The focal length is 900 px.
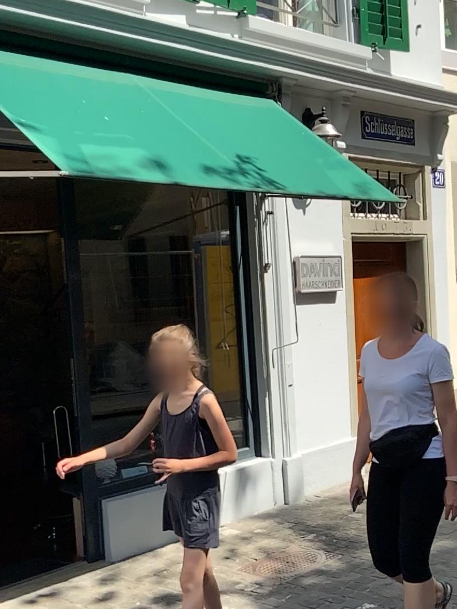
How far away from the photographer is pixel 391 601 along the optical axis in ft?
14.2

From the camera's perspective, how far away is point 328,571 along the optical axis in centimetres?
480

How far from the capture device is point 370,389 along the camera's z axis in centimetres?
356

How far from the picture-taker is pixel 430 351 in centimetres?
359

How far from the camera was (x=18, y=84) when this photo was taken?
15.2 ft

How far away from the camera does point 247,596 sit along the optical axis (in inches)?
176

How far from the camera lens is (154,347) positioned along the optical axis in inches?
142
